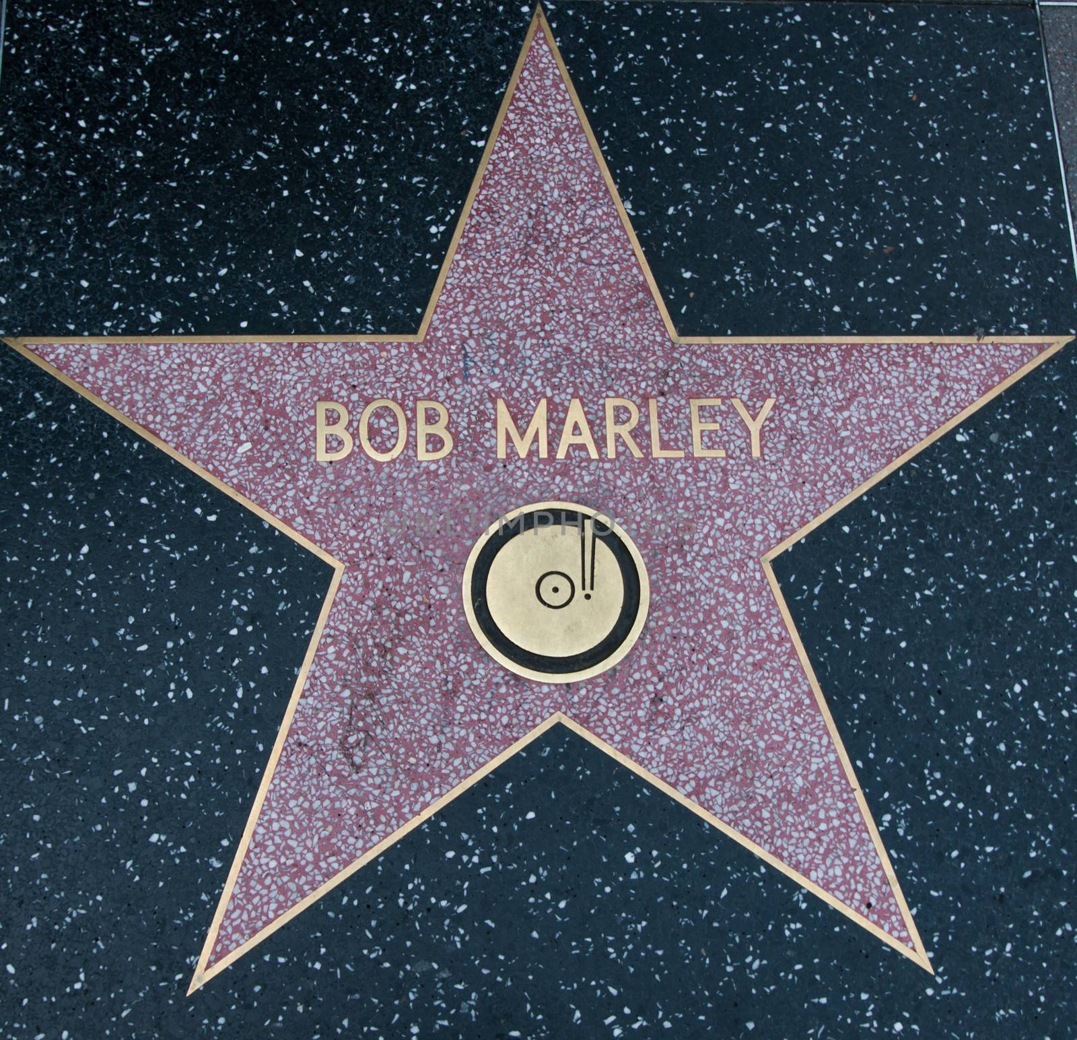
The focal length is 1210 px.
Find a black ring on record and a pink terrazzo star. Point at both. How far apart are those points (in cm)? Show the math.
Black ring on record: pixel (546, 659), depth: about 92.9 cm
Pink terrazzo star: pixel (432, 515), depth: about 94.7 cm
Gap across the image: about 14.1 cm
Depth gap = 94.7 - 92.9 = 1.8 cm
Distance = sqrt(gap across the image^2 + depth gap^2) = sqrt(14.1^2 + 1.8^2) = 14.2 cm
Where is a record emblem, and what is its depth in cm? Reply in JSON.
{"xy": [556, 591], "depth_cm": 93.5}
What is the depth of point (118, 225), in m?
0.97
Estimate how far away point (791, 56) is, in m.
1.01
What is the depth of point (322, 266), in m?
0.97
